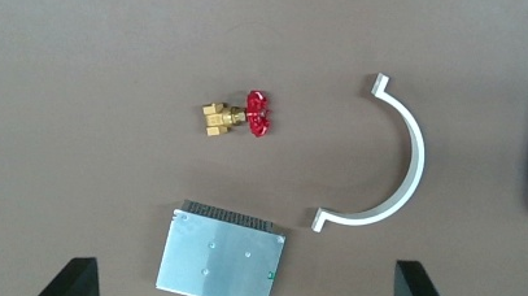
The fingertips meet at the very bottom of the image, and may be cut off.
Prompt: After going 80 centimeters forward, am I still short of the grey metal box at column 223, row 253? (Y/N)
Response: N

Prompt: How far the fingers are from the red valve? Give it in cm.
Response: 39.1 centimeters

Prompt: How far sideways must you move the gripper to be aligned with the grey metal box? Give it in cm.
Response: left 5.2 centimeters

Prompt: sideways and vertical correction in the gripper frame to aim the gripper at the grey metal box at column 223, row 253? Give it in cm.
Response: left 5.2 centimeters / down 15.1 centimeters

